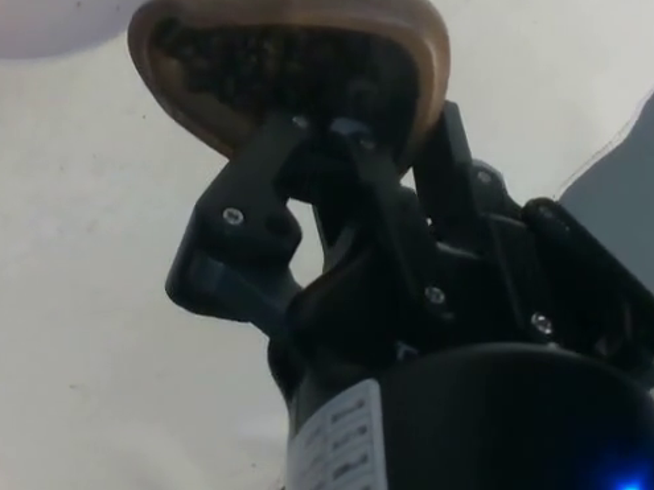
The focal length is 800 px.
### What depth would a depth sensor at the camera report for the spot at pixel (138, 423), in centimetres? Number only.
64.2

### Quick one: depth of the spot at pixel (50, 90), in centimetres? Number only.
37.4

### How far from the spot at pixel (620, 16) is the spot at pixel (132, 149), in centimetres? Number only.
34.0

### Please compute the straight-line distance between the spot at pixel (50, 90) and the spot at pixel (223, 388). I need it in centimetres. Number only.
35.7

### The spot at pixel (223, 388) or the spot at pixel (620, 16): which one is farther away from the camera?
spot at pixel (223, 388)

